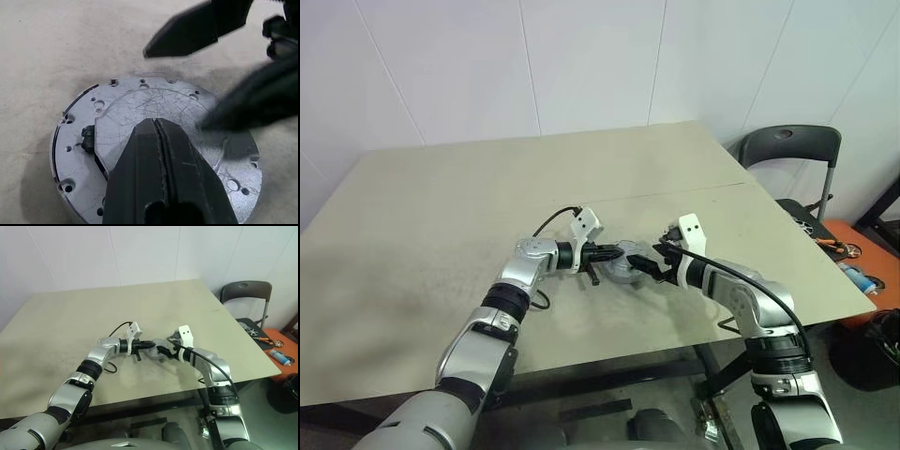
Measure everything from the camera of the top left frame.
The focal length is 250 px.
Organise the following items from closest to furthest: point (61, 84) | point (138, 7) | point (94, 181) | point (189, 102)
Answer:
point (94, 181)
point (189, 102)
point (61, 84)
point (138, 7)

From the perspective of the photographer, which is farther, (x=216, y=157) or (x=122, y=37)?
(x=122, y=37)

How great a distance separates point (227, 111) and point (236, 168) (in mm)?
28

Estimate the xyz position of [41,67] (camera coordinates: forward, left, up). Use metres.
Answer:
(0.173, 0.079, 0.032)

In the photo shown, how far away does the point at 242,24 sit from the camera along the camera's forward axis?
0.523 ft

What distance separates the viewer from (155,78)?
0.469 ft

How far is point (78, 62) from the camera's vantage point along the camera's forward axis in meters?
0.183

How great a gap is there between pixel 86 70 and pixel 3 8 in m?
0.116

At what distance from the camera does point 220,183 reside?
0.217 feet

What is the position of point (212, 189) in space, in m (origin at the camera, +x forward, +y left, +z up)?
(0.063, -0.016, -0.019)

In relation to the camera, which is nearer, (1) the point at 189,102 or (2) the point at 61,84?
(1) the point at 189,102

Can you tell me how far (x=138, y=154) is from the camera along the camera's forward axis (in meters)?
0.068

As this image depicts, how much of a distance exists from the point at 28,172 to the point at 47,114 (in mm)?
38

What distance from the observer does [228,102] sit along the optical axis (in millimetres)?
104

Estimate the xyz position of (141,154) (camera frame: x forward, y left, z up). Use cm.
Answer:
(6.8, 0.2, -1.2)

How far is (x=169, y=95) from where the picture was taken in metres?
0.134

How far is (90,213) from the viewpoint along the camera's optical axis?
9.0 cm

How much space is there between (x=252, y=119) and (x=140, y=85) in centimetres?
6.3

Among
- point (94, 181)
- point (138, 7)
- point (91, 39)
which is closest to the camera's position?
point (94, 181)

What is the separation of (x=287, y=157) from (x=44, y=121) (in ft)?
0.505

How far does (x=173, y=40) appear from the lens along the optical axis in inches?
5.93

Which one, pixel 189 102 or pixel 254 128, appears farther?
pixel 189 102

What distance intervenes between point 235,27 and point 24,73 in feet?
0.477
